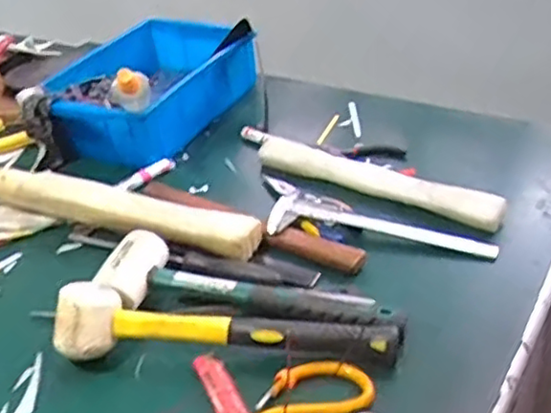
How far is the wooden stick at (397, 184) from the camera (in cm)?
74.2
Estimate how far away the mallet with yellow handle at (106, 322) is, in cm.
55.2
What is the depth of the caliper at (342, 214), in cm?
68.3
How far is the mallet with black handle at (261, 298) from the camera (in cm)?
58.1
